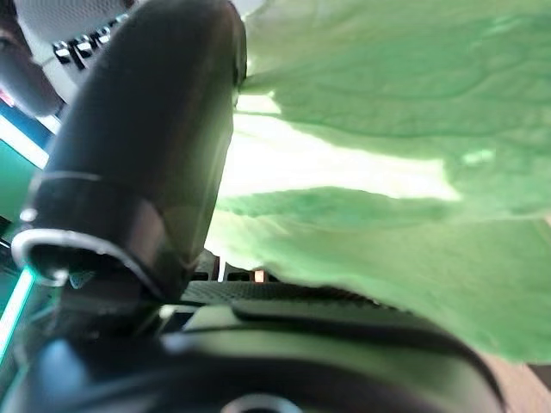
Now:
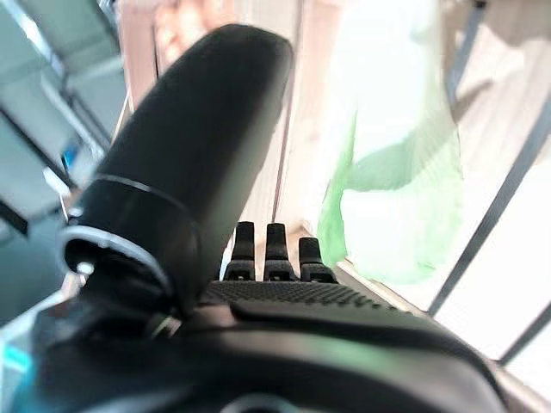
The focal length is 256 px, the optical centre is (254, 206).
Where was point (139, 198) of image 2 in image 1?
on the gripper
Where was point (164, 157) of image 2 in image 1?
on the gripper
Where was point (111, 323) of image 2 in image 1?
on the gripper
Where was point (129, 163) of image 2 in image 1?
on the gripper
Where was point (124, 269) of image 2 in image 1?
on the gripper
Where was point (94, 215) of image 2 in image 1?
on the gripper
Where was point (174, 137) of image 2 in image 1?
on the gripper
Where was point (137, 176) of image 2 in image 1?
on the gripper
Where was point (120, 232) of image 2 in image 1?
on the gripper
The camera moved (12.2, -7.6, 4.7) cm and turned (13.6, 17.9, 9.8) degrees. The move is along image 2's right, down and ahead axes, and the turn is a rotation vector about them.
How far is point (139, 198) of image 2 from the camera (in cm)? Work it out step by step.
Match in image 1: it moves with the camera, so can't triangulate
Depth by eye ≈ 4.8 cm
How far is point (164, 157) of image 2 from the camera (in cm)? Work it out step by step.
Match in image 1: it moves with the camera, so can't triangulate
Depth by eye ≈ 5.2 cm
